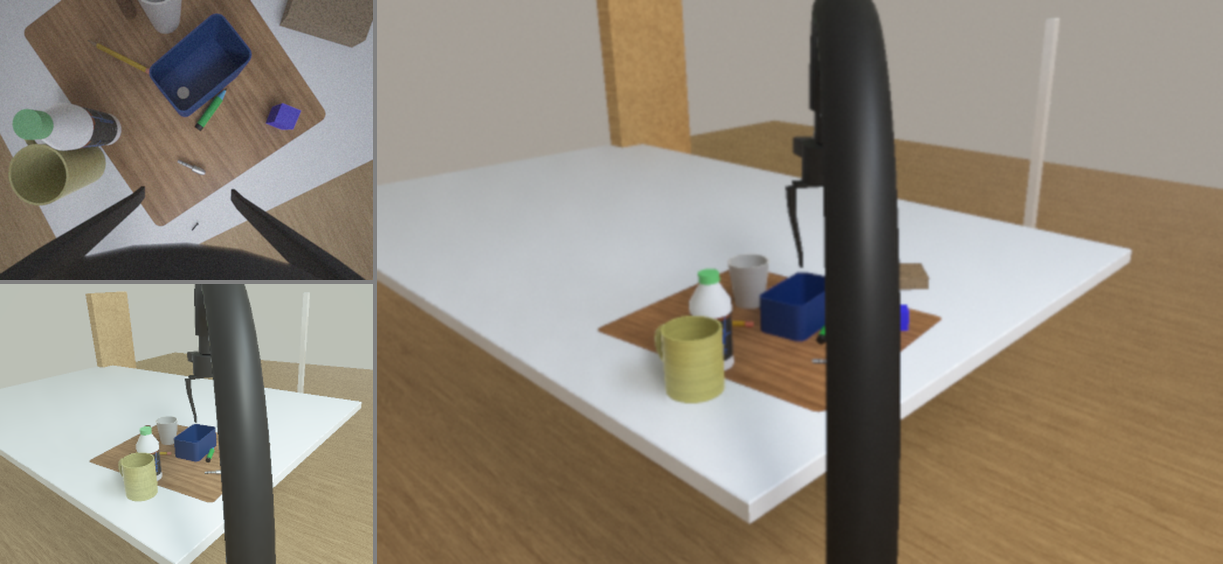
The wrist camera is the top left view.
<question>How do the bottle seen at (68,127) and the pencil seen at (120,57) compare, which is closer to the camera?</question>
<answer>The bottle is nearer the lens.</answer>
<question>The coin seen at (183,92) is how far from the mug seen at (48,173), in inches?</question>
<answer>10.3 inches or so.</answer>
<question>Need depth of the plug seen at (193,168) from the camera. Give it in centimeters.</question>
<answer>The depth is 28.6 centimeters.</answer>
